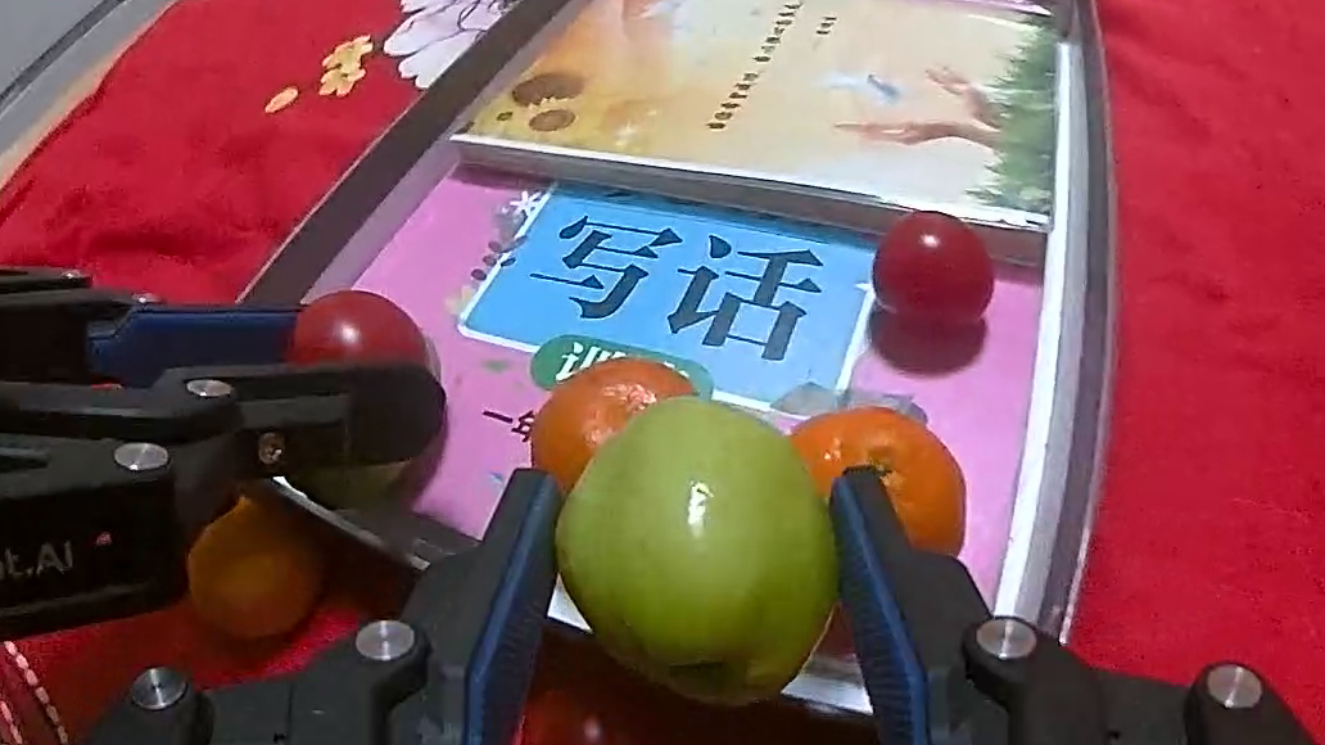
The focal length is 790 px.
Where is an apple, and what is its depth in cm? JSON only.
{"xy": [699, 545], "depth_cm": 9.9}
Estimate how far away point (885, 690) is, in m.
0.08
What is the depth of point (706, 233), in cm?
23.9
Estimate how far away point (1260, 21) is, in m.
0.27
